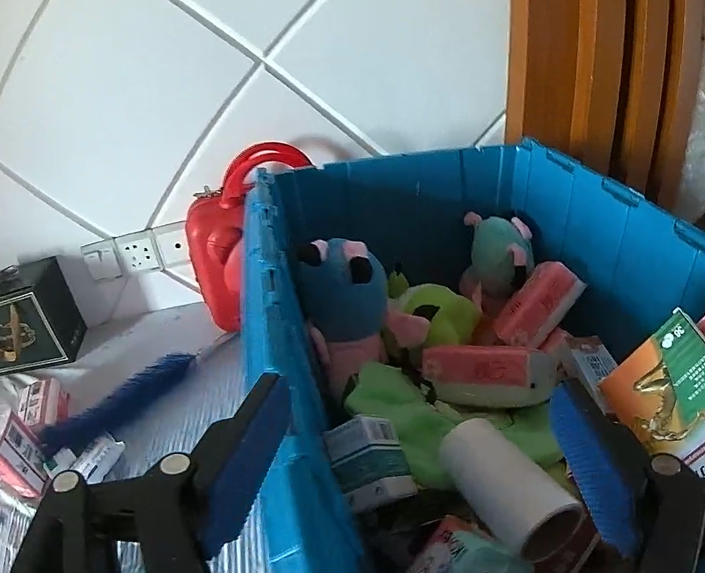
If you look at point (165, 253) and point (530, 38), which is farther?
point (165, 253)

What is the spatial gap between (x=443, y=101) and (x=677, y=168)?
44.7 centimetres

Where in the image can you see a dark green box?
(21, 318)

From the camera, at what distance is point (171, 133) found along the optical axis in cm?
60.3

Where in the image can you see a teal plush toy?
[502, 247]

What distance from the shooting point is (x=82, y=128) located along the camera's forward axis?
0.549 m

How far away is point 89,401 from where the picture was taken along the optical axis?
0.574 metres

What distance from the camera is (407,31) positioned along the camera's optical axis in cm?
55.6

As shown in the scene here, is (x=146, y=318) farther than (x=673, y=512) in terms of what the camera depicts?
Yes

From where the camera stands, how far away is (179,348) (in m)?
0.668

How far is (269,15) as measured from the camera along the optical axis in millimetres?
521

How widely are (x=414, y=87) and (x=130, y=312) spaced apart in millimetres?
679

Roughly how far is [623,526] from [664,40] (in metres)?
0.704

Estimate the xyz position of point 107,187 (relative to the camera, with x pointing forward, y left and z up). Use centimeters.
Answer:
(61.7, 43.4, 16.2)

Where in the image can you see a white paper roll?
(509, 479)

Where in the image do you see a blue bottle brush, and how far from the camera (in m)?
(116,402), 0.535 m

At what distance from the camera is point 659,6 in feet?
1.264

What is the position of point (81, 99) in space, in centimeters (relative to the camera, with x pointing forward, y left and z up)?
(52.3, 46.5, 29.3)

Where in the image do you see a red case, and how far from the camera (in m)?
[223,247], 0.585 m

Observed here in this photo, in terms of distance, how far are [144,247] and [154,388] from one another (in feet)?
0.857

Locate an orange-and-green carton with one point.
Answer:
(681, 389)

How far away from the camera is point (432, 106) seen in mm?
630

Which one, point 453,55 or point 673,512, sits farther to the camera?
point 453,55
